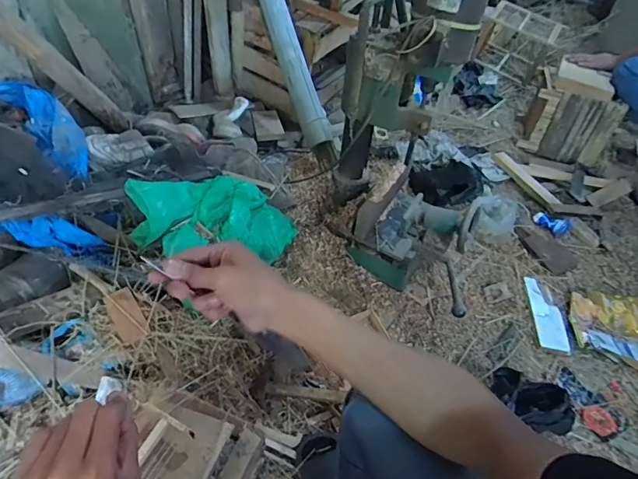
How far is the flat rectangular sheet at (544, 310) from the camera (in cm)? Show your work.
Opposite edges: (536, 279), (555, 350)
Real size ≈ 19.0 cm
Size in the image = √((555 - 536)² + (350 - 279)²) = 73 px
Focal length ≈ 430 px
Distance from the camera = focal length · real size / size in the image = 430 · 19.0 / 73 = 111.9 cm
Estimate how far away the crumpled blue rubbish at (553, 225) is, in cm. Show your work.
Opposite edges: (532, 219), (569, 230)
Real size ≈ 12.1 cm
Size in the image = √((569 - 532)² + (230 - 219)²) = 39 px
Distance from the camera = focal length · real size / size in the image = 430 · 12.1 / 39 = 133.4 cm
